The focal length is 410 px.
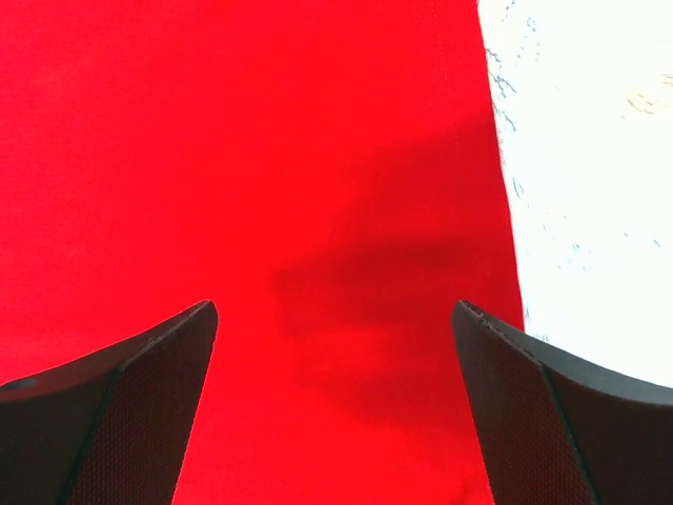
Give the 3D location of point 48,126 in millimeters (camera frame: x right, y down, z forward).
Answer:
(-125, -57, 177)

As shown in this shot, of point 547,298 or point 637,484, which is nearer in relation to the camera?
point 637,484

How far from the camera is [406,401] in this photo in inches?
7.00

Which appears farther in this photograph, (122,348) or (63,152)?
(63,152)

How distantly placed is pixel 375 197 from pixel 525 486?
0.113m

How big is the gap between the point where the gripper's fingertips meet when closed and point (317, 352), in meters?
0.040

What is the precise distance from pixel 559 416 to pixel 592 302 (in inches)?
4.24

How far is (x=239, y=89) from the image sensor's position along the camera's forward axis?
171 millimetres

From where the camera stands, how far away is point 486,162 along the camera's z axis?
0.536ft

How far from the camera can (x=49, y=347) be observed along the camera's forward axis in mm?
187

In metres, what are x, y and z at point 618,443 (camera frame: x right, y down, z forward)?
(0.042, 0.028, 0.061)

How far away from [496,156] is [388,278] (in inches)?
2.56

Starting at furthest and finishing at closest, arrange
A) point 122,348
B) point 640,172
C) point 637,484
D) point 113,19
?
point 113,19 > point 640,172 > point 122,348 > point 637,484

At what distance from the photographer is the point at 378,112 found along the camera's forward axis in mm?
166

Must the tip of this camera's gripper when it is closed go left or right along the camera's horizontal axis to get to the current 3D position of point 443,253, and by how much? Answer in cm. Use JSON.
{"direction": "right", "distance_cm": 4.5}

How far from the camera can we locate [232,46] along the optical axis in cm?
16.9

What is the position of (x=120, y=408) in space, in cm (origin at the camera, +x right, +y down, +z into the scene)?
(-4.5, 3.1, 8.5)

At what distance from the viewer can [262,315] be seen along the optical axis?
0.181 meters

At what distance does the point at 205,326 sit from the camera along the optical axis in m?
0.137

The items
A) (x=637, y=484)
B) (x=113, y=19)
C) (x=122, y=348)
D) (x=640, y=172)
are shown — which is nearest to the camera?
(x=637, y=484)

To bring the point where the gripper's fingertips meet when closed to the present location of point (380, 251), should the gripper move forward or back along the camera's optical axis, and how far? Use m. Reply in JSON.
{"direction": "forward", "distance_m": 0.024}

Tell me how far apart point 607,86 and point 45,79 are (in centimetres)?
22.4

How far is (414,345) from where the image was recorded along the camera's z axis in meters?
0.175

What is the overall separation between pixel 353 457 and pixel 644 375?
12.5cm

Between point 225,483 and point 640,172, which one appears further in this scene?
point 225,483

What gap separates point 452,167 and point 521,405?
10.0cm

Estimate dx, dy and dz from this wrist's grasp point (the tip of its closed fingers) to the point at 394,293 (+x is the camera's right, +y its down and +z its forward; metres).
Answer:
(0.026, -0.004, 0.025)
